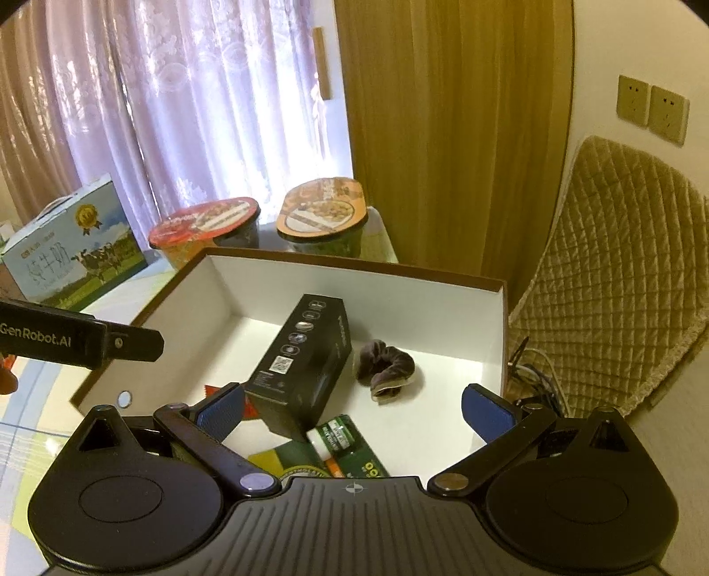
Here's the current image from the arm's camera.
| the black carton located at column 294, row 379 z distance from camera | 260mm. |
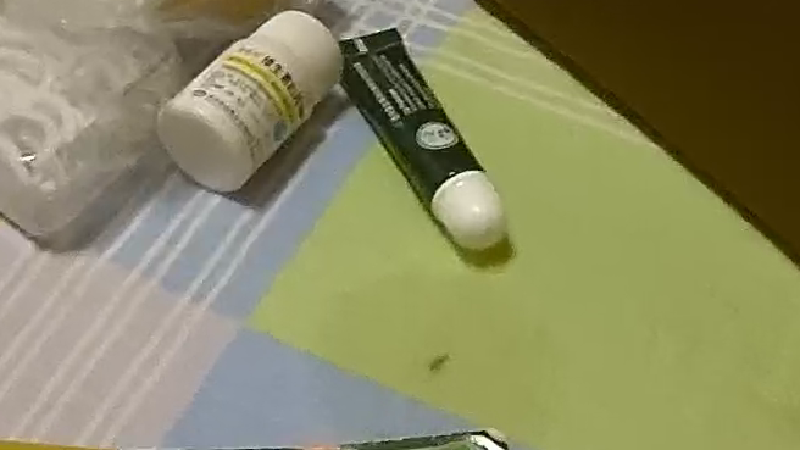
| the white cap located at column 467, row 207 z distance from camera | 205mm. |
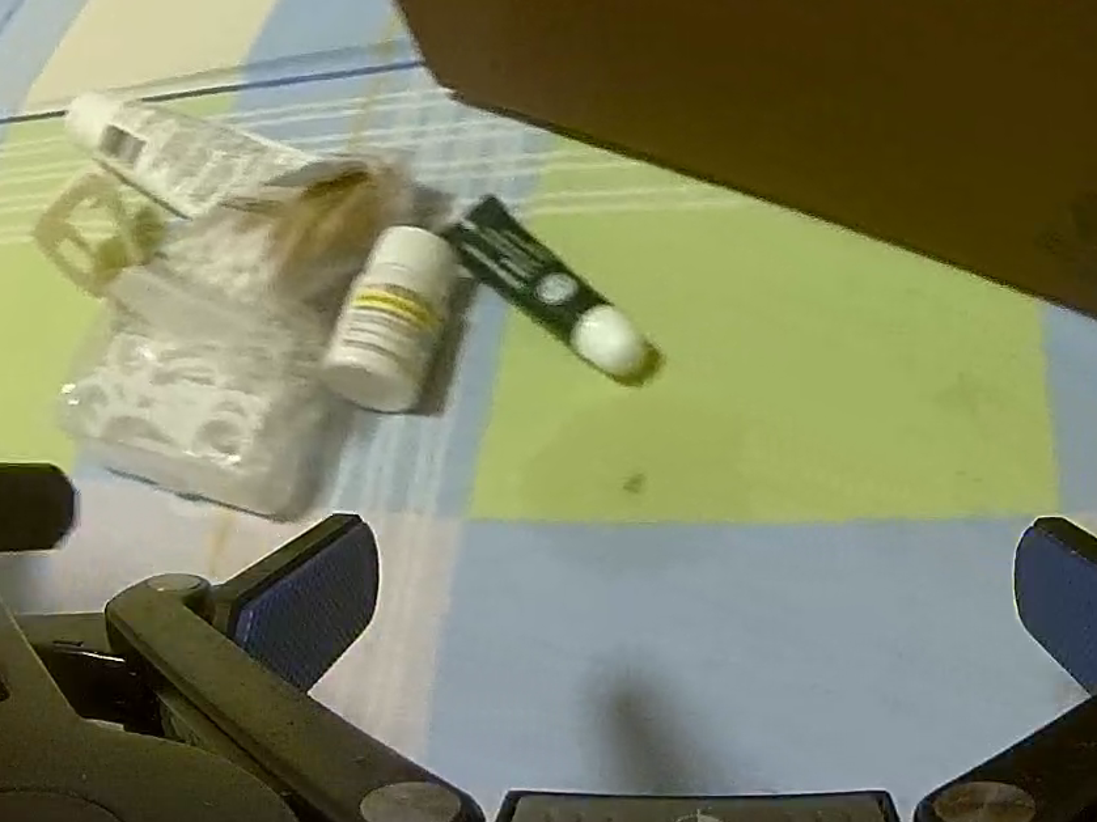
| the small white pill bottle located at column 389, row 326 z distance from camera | 247mm. |
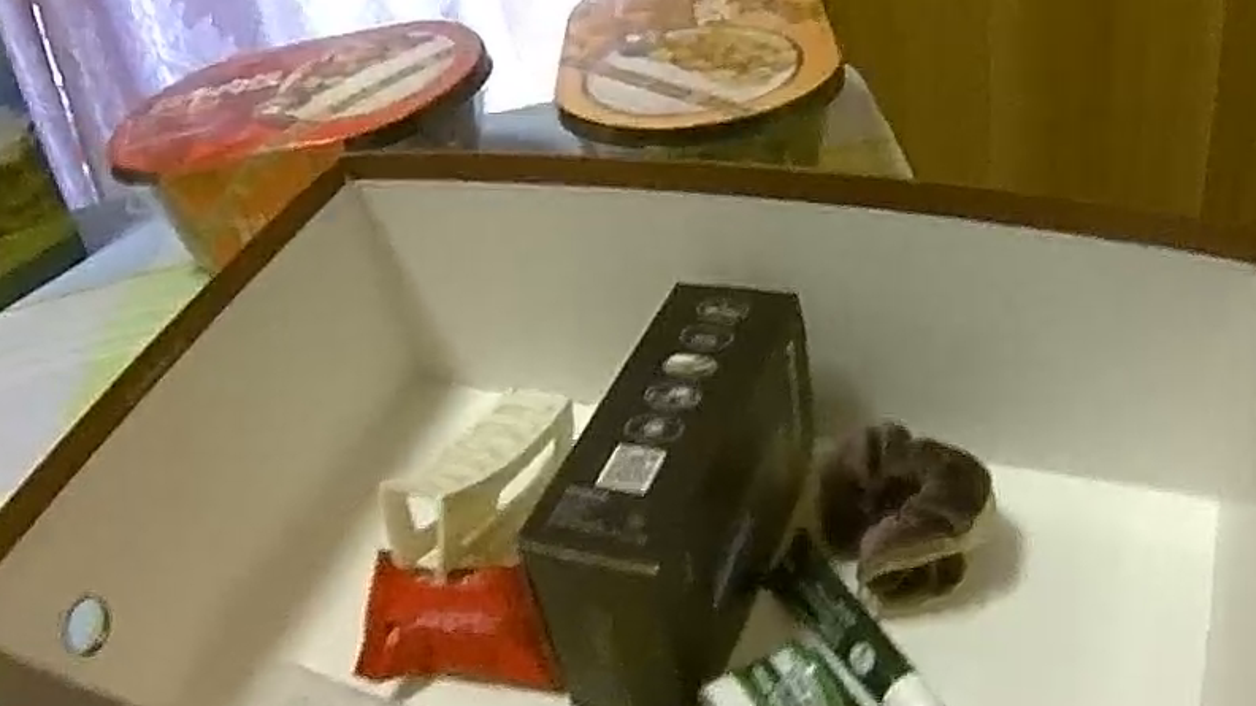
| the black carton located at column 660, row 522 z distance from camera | 317mm. |
